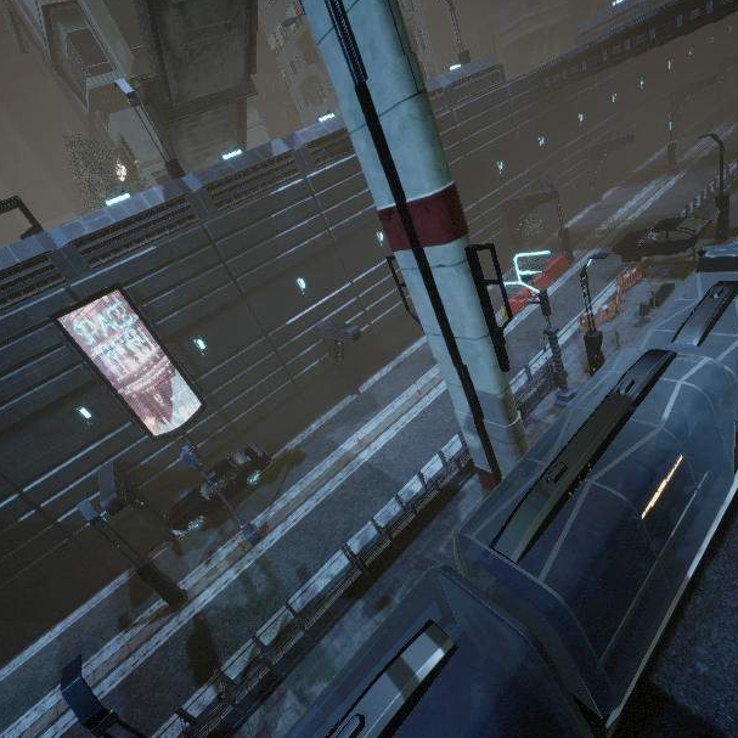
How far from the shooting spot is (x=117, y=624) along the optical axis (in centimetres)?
1567

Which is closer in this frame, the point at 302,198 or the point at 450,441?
the point at 450,441

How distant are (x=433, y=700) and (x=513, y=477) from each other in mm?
6841

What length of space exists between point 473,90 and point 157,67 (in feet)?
64.4

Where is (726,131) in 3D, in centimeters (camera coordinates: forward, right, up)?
(3826, 3488, 2318)

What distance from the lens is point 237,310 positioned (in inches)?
764

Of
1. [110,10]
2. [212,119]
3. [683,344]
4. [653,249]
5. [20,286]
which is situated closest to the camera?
[683,344]

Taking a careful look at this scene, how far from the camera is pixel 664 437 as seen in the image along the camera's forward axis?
8812mm

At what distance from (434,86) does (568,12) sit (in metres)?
44.5

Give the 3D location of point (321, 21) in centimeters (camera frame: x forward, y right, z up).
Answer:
(777, -96, 703)

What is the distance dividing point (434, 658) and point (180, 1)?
23342 mm

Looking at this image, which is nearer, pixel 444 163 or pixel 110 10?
pixel 444 163

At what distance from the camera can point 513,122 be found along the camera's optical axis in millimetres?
28345

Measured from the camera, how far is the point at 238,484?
1827cm

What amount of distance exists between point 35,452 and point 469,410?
17.2 meters

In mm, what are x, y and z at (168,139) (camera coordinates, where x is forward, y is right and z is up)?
(22163, -11609, 13290)

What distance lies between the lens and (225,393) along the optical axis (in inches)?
768

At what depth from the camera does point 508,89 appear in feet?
90.5

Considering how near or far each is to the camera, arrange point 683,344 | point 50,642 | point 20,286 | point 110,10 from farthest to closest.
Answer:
point 110,10, point 50,642, point 20,286, point 683,344

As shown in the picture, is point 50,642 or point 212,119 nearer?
point 50,642

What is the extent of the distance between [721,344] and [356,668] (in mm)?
14119

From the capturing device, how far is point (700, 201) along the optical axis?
25780 millimetres

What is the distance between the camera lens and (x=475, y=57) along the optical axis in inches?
2048
